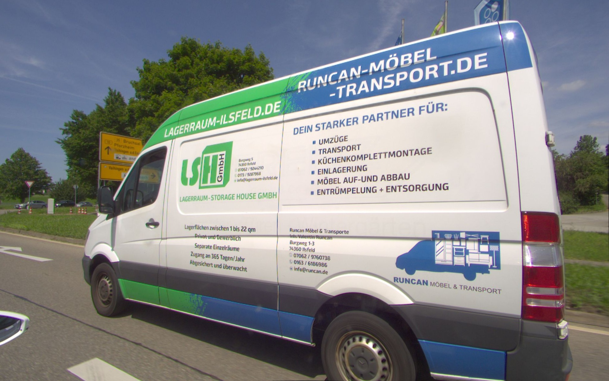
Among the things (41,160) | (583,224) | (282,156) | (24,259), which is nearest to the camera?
(583,224)

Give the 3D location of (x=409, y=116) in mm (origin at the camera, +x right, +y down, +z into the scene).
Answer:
(728, -534, 2176)

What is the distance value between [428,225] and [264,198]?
4.53ft

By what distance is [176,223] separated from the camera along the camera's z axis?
3318mm

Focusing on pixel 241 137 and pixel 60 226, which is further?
pixel 60 226

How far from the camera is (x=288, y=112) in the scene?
2.72 m

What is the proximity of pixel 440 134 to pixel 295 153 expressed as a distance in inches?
44.6

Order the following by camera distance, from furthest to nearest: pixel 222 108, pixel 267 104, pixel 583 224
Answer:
1. pixel 222 108
2. pixel 267 104
3. pixel 583 224

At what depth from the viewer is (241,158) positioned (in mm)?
2954

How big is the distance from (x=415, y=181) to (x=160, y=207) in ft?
9.37

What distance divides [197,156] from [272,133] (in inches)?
38.5

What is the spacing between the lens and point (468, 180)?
193cm

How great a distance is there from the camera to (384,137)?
2239 mm

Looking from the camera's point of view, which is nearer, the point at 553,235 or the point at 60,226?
the point at 553,235

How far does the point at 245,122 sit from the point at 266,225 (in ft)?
3.33

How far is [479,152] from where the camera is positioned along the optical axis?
191 centimetres

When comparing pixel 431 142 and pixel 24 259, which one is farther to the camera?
pixel 24 259

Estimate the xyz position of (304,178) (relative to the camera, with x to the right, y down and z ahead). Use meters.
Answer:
(0.00, -0.14, 2.53)

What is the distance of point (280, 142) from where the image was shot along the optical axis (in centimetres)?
274

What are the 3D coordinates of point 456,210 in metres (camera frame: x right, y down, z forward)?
(0.95, 0.08, 1.95)

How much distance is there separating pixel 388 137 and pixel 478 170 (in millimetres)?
624

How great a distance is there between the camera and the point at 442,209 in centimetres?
199

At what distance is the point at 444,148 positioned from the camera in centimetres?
201
